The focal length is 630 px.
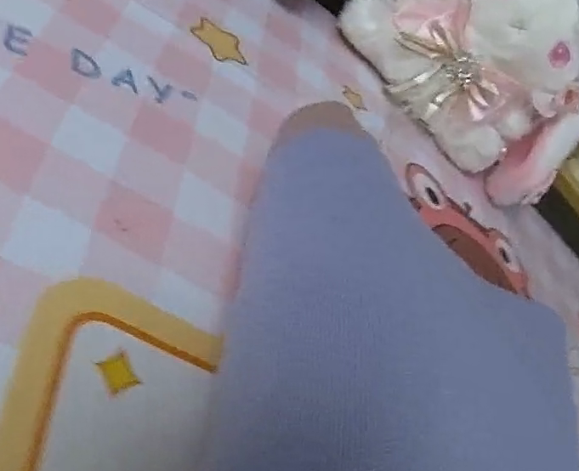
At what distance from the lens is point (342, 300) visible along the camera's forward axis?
0.634 ft

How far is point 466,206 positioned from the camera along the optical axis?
17.08 inches

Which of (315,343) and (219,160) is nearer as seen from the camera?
(315,343)

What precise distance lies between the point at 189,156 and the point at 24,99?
0.071 metres

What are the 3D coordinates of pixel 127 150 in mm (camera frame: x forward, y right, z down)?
(231, -59, -33)

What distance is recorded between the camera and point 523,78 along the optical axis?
0.408 metres

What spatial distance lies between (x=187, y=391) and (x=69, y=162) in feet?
0.288

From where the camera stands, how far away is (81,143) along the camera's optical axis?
21.7 cm

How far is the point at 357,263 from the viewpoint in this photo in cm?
20.6

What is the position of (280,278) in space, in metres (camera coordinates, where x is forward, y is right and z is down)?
(0.195, -0.003, 0.013)

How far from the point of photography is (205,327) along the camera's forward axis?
8.24 inches

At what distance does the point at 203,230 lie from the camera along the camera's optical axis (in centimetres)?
23.5

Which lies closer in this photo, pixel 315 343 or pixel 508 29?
pixel 315 343

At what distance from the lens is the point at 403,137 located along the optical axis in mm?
419

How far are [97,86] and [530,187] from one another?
0.325 m

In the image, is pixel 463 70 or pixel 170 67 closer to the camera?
pixel 170 67

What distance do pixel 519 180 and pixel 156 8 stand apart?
28.4cm

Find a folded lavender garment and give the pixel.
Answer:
(392, 391)

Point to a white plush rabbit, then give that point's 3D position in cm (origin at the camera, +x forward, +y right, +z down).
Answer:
(494, 59), at (40.6, 13.7, -12.3)
